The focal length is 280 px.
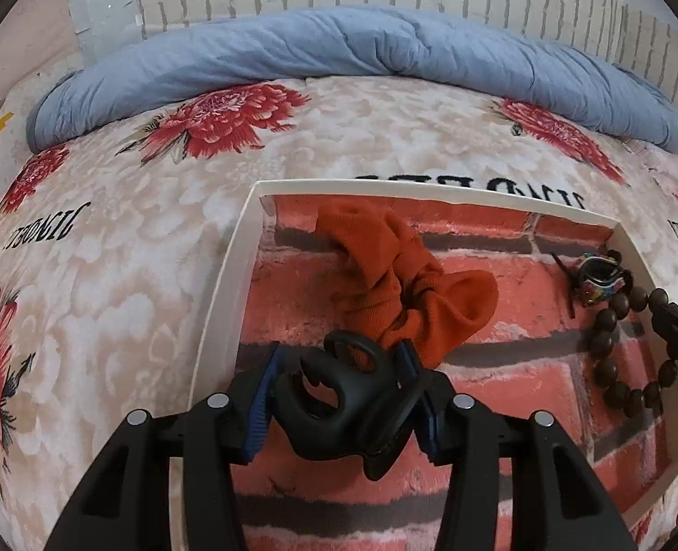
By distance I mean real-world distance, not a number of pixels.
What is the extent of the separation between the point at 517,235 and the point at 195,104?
50.1 cm

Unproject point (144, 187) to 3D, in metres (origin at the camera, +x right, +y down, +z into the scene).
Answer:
(-0.201, -0.091, 0.233)

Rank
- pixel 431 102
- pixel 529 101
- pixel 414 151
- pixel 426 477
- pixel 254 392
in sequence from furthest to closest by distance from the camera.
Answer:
1. pixel 529 101
2. pixel 431 102
3. pixel 414 151
4. pixel 426 477
5. pixel 254 392

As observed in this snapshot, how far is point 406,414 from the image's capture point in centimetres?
7.2

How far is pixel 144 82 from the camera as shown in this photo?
35.5cm

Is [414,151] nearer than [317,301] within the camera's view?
No

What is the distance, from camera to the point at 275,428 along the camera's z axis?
0.377 ft

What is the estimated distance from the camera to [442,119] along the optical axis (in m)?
0.31

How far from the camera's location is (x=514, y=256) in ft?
0.58

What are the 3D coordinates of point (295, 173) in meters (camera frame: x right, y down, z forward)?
(-0.038, -0.089, 0.233)

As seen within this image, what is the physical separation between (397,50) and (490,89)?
20.0 centimetres

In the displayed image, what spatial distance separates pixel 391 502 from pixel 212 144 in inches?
13.78

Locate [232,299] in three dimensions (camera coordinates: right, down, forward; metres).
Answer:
(-0.054, 0.012, 0.137)

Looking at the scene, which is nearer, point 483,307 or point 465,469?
point 465,469

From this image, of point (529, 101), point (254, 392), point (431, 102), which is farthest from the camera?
point (529, 101)

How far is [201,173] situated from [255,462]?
24.4 centimetres

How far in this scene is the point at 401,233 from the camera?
0.13m

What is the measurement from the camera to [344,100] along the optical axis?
342 millimetres

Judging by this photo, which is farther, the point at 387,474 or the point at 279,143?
the point at 279,143

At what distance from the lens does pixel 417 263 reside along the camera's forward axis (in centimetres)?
12.1

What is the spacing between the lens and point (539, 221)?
0.18 m

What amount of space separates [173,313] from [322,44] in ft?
1.57
